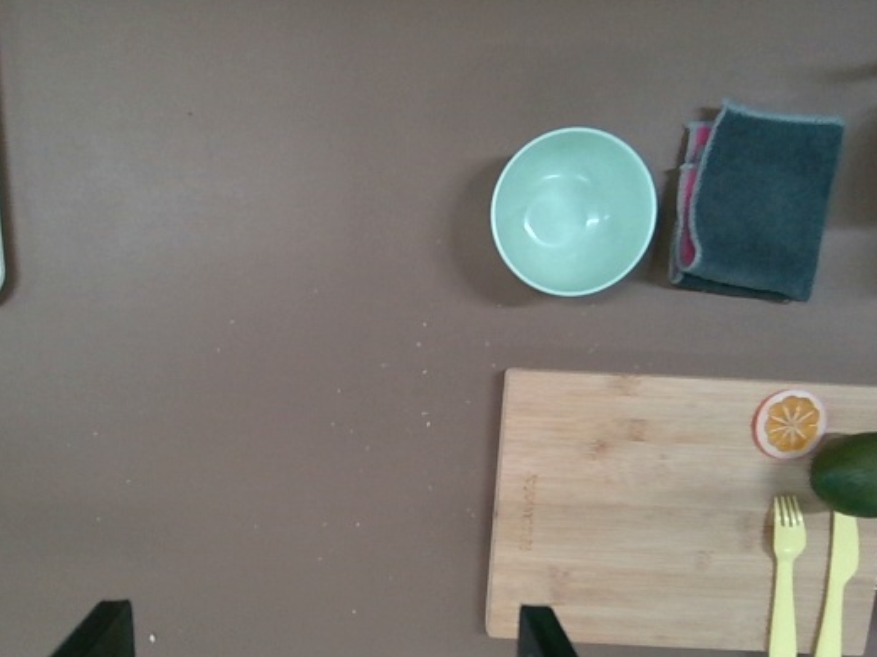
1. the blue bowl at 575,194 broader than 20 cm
No
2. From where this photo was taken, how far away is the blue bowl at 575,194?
It's about 50.8 cm away.
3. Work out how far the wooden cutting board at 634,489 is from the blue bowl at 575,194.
Roughly 24.8 cm in a straight line.
